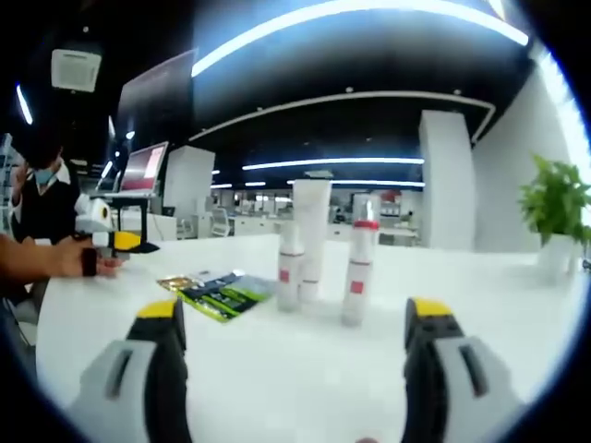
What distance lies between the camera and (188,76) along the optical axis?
0.57m

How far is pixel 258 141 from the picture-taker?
4477mm

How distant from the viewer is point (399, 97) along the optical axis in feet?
6.96

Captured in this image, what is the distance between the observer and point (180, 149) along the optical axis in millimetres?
4315

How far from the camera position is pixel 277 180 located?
5.64 m

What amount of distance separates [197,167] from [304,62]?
3.98 metres

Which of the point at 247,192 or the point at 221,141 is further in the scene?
the point at 247,192

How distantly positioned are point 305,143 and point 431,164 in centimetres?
294.1

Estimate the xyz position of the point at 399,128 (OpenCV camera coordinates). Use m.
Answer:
(1.947, -1.671, 2.945)

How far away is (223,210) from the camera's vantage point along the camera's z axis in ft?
11.52

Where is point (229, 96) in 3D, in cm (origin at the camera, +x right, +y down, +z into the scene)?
(-107.8, -202.3, 261.6)

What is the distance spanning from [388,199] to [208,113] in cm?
481.5

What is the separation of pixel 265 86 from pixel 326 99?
0.94 meters

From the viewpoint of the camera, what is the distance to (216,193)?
5.61m

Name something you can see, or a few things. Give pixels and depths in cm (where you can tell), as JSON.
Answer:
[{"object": "small bottle", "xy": [289, 268], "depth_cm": 23.7}, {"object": "monitor", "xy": [144, 171], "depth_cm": 68.8}, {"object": "white table", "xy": [305, 369], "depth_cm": 13.1}, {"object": "potted plant", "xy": [554, 208]}, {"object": "tall tube", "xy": [310, 236], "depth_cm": 27.5}, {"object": "person", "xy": [42, 199]}]

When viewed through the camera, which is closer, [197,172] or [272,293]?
[272,293]

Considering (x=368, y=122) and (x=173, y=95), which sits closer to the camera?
(x=173, y=95)

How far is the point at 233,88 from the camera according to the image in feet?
7.87
